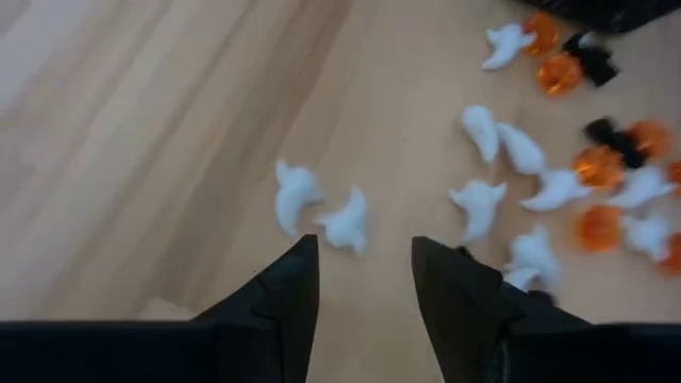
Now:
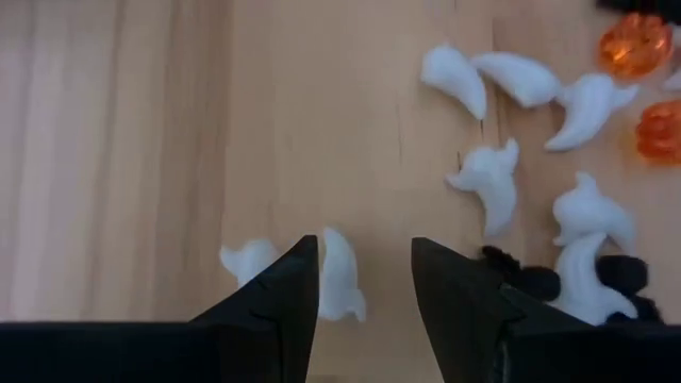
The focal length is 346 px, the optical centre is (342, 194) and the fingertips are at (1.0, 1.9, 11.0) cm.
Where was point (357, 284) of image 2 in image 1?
[364, 228]
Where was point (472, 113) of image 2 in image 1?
[483, 157]
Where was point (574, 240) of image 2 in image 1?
[517, 269]
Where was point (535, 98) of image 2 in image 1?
[526, 168]
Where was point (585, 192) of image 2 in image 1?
[537, 241]
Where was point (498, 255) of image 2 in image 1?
[467, 254]
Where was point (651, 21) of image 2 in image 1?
[611, 155]
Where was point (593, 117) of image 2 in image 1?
[556, 197]
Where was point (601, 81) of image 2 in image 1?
[570, 178]
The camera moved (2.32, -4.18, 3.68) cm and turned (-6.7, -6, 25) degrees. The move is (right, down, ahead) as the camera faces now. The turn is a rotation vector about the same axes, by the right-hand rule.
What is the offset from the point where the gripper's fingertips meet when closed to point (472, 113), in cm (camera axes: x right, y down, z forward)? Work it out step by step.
Match in image 1: (483, 157)
Lens distortion: small
With the camera's turn undone = (483, 157) rotated by (6.7, 6, -25) degrees = (490, 44)
Shift in y = 44 - 113 = -69 px
Pixels from centre = 44 - 194 = -150 px
Depth = (focal length × move down - pixels from centre × move ahead) / shift = (346 × (-4.18) - (-150) × 3.68) / (-69) = (-1446.28 - (-552)) / (-69) = -894.28 / (-69) = 13.0 cm
Right of the camera = (x - centre x) × depth / focal length = (472 - 342) × 13.0 / 346 = 4.9 cm
Down from the camera = (y - centre y) × depth / focal length = (113 - 194) × 13.0 / 346 = -3.0 cm
Offset = (right, down, depth) - fingertips = (4.9, -3.0, 13.0) - (1.0, 1.9, 11.0) = (3.9, -4.9, 2.0) cm
Between the fingers? no
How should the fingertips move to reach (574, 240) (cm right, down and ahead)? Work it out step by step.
Match in image 1: (517, 269)
Lens distortion: small
With the camera's turn undone = (517, 269) rotated by (6.7, 6, -25) degrees = (571, 139)
Shift in y = 139 - 240 = -101 px
Pixels from centre = 139 - 194 = -55 px
Depth = (focal length × move down - pixels from centre × move ahead) / shift = (346 × (-4.18) - (-55) × 3.68) / (-101) = (-1446.28 - (-202.4)) / (-101) = -1243.88 / (-101) = 12.3 cm
Right of the camera = (x - centre x) × depth / focal length = (574 - 342) × 12.3 / 346 = 8.2 cm
Down from the camera = (y - centre y) × depth / focal length = (240 - 194) × 12.3 / 346 = 1.6 cm
Offset = (right, down, depth) - fingertips = (8.2, 1.6, 12.3) - (1.0, 1.9, 11.0) = (7.2, -0.3, 1.3) cm
Between the fingers? no
